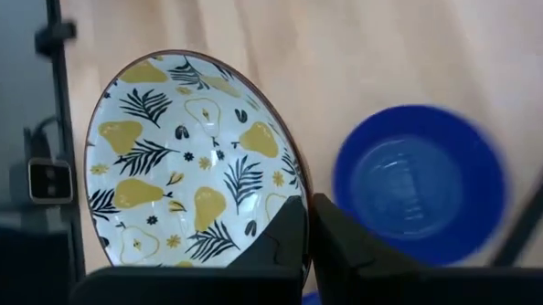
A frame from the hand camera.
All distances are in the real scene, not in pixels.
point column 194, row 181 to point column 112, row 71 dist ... 25.6 centimetres
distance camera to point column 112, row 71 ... 34.7 centimetres
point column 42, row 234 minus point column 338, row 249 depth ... 26.9 centimetres
